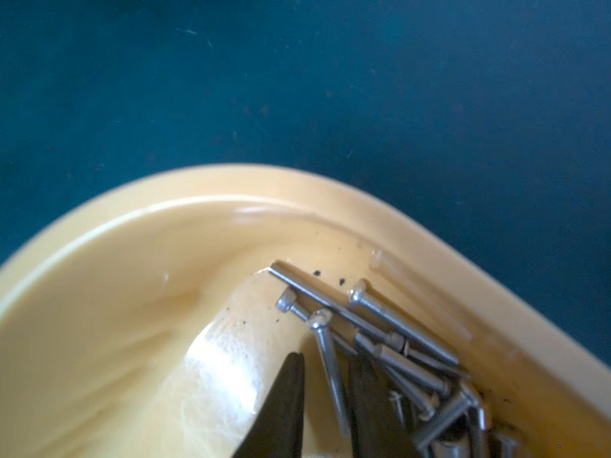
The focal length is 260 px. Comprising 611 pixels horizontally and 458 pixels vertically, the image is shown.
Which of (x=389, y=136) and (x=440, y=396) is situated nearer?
(x=440, y=396)

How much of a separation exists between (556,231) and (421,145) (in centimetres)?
6.5

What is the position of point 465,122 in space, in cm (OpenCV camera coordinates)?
(7.0, -4.4, 10.8)

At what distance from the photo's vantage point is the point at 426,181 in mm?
107

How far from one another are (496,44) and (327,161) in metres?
0.092

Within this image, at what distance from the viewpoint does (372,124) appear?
111 millimetres

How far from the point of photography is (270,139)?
11.3 centimetres

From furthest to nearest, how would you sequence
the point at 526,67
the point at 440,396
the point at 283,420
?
the point at 526,67, the point at 440,396, the point at 283,420

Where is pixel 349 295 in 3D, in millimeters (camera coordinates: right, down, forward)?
(17, 22, 93)

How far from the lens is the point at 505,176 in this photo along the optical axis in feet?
0.345

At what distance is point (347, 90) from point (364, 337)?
0.315ft

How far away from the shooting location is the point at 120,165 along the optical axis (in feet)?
0.379

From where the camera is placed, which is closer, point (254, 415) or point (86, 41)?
point (254, 415)

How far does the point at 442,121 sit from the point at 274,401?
0.117 metres

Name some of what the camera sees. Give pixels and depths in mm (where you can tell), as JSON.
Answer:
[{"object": "heaped screws", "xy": [403, 348], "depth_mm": 88}, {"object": "storage box", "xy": [225, 186]}]

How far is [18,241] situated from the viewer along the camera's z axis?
0.115 m

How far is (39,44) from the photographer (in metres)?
0.122

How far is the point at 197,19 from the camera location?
0.391 ft
